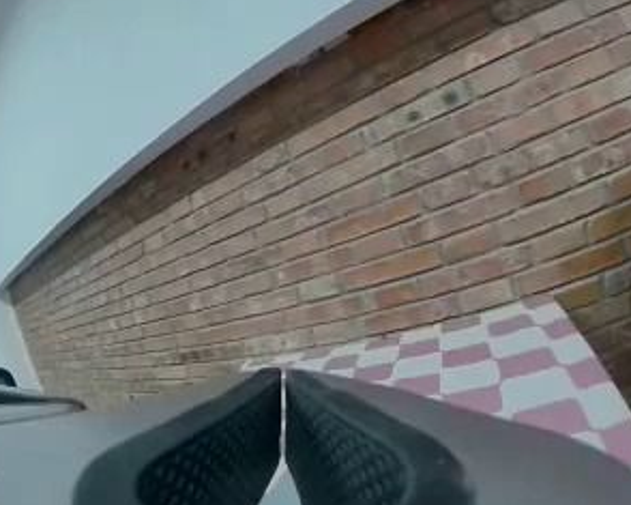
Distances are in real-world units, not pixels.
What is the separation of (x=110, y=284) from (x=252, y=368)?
0.76 meters

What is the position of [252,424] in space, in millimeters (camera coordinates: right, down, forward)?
(-18, 52, 93)

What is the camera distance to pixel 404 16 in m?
0.59

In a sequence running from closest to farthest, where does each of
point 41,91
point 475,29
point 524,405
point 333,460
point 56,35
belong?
point 333,460 → point 524,405 → point 475,29 → point 56,35 → point 41,91

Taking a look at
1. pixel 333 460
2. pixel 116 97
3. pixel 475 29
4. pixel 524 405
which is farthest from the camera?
pixel 116 97

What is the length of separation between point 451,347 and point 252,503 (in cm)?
58.1

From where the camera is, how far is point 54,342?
1.63 m

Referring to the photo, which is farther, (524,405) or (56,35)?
(56,35)

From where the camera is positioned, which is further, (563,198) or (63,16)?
(63,16)

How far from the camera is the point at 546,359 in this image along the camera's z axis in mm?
428

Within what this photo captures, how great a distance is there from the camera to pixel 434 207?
66.5 cm

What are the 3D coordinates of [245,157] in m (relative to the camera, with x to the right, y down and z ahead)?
(-0.184, -0.249, 0.820)

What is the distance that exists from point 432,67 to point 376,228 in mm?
367

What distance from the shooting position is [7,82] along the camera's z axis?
115.9 centimetres

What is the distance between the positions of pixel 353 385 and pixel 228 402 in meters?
0.04

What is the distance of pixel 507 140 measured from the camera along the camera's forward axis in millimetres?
579

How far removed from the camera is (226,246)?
2.966 feet

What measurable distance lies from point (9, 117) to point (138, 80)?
121.0cm

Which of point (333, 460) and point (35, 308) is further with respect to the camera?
point (35, 308)

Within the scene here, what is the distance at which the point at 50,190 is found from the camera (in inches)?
41.89

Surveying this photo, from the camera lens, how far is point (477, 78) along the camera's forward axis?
57.0cm

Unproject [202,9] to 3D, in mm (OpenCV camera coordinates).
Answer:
(-266, -586, 625)

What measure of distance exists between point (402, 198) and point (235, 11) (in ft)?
1.86
